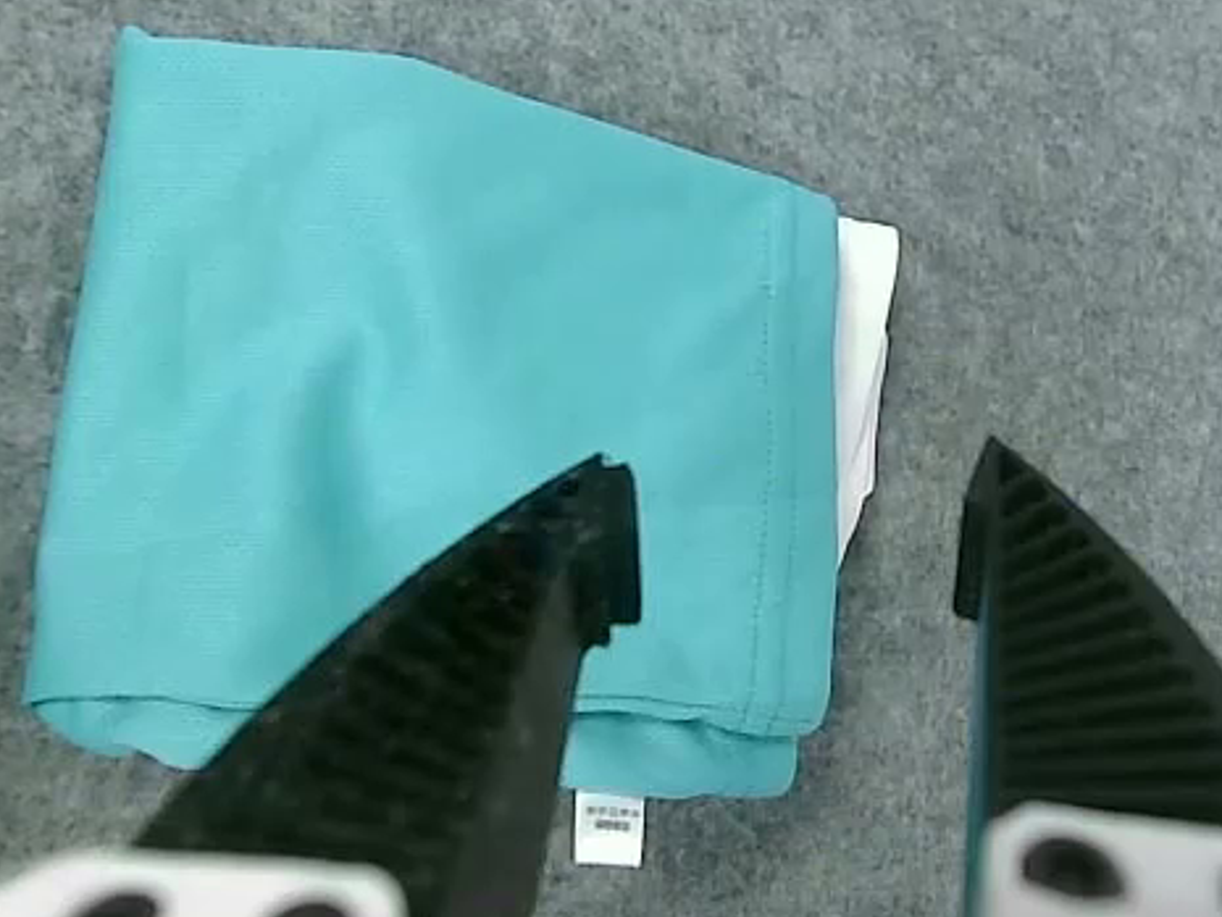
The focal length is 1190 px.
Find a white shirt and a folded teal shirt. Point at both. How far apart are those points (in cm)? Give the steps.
White shirt: at (863, 342), depth ≈ 31.7 cm
Folded teal shirt: at (411, 369), depth ≈ 25.4 cm
Difference across the image ≈ 10.5 cm
Depth difference = 31.7 - 25.4 = 6.3 cm
Total distance = sqrt(difference across the image^2 + depth difference^2) = sqrt(10.5^2 + 6.3^2) = 12.2 cm
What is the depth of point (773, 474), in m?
0.27
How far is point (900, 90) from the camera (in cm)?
36.4
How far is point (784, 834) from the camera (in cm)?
31.9
